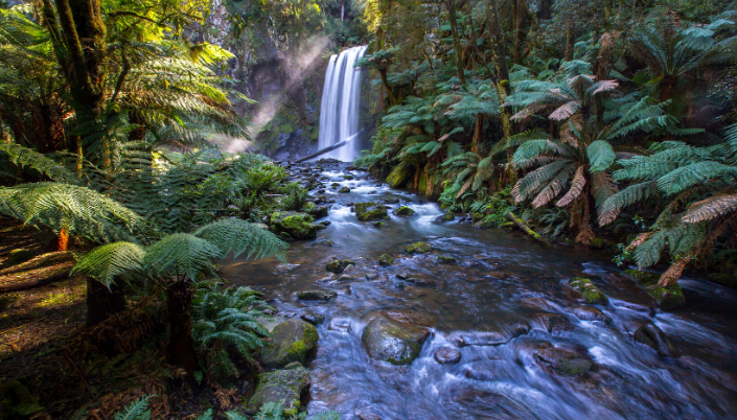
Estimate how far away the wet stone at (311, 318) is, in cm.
376.4
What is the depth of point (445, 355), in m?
3.277
